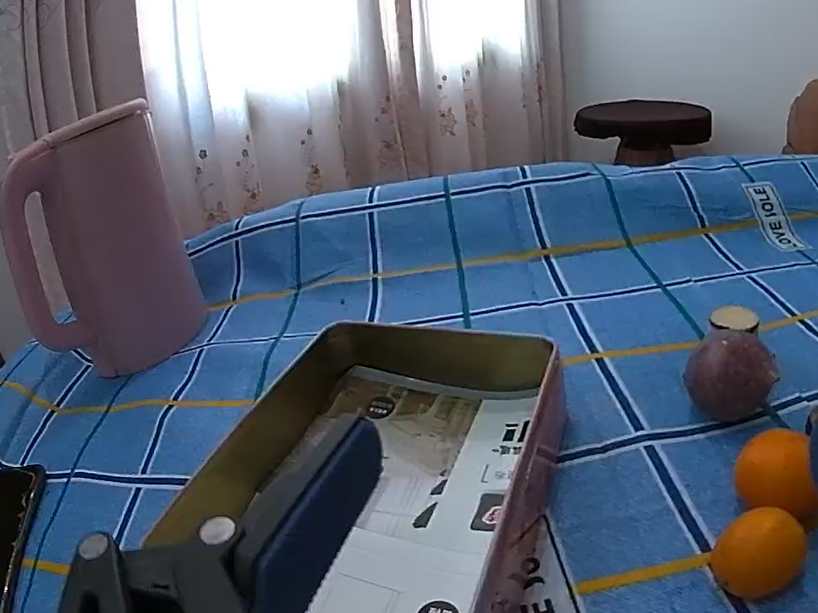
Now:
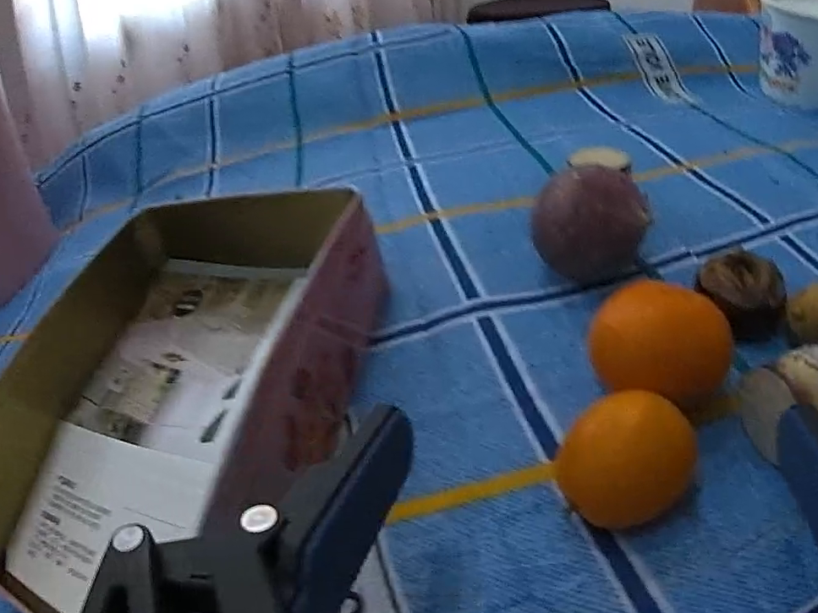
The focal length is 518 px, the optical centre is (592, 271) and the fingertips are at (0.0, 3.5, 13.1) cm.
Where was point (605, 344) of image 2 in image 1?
[745, 474]
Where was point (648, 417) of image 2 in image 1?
[776, 525]
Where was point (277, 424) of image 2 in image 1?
[515, 526]
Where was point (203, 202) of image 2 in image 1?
[403, 327]
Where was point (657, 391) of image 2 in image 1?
[782, 508]
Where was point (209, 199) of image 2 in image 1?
[412, 328]
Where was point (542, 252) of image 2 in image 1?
[694, 398]
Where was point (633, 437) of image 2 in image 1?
[766, 538]
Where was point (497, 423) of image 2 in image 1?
[664, 526]
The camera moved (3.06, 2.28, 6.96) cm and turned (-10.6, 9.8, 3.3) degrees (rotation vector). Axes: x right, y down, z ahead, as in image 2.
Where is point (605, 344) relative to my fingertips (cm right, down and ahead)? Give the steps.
Same point in image 1: (745, 474)
Lens distortion: too large to triangulate
Depth by eye: about 15.6 cm
Right of the camera = (x - centre x) * depth / focal length = (605 - 592) * 15.6 / 518 = 0.4 cm
Down from the camera = (y - centre y) * depth / focal length = (344 - 271) * 15.6 / 518 = 2.2 cm
From the fingertips = (right, down, depth) - fingertips = (0.4, 2.2, 15.6) - (0.0, 3.5, 13.1) = (0.4, -1.3, 2.5) cm
Between the fingers? no
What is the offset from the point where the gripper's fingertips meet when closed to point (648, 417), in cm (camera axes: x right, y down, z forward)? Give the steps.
Same point in image 1: (776, 525)
Lens distortion: too large to triangulate
Depth by eye: about 12.9 cm
Right of the camera: about 1.4 cm
Down from the camera: about 3.8 cm
From the fingertips = (right, down, depth) - fingertips = (1.4, 3.8, 12.9) - (0.0, 3.5, 13.1) = (1.4, 0.3, -0.2) cm
Between the fingers? yes
